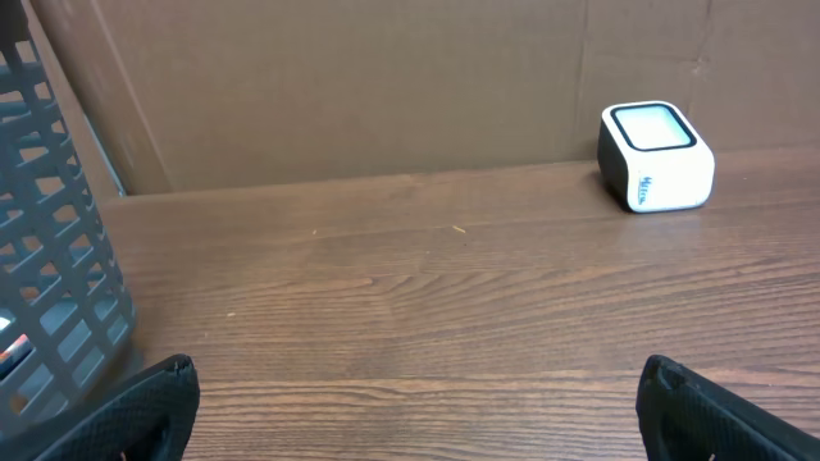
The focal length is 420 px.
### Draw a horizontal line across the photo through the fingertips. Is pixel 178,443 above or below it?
below

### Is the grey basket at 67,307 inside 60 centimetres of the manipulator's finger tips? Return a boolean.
true

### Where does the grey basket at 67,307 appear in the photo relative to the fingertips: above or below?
above

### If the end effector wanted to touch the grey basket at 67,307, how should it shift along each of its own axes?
left 21.5 centimetres, then down 8.4 centimetres, then forward 13.9 centimetres

